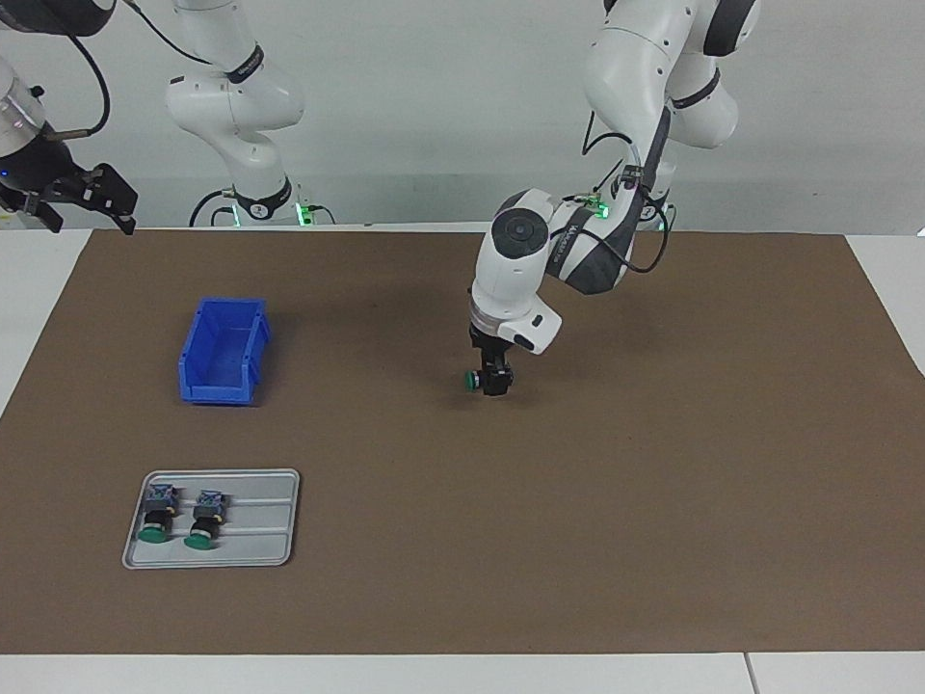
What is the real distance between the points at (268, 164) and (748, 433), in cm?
103.2
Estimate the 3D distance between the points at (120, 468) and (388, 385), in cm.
43.9
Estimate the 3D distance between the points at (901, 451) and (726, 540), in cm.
36.5
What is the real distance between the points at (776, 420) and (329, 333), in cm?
79.1
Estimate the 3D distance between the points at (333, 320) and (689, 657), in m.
0.775
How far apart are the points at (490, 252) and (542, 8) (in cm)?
107.1
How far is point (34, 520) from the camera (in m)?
0.878
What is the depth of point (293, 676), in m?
0.767
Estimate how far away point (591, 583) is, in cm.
84.1
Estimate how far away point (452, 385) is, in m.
1.029
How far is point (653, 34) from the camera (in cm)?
72.9
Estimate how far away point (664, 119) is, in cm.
75.1
